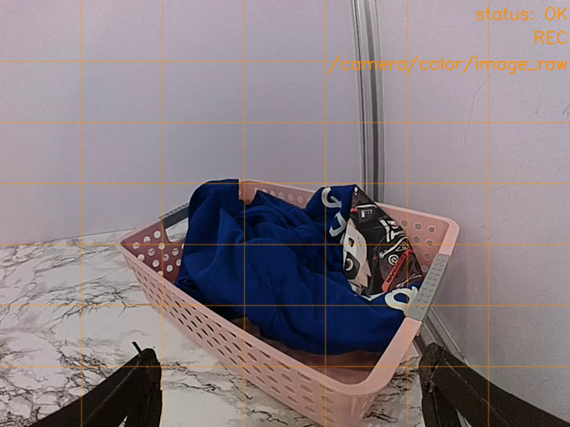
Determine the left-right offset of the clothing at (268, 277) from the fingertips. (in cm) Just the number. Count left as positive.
1.5
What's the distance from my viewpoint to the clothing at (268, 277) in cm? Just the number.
23.7
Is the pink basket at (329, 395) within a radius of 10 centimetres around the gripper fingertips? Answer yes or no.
yes
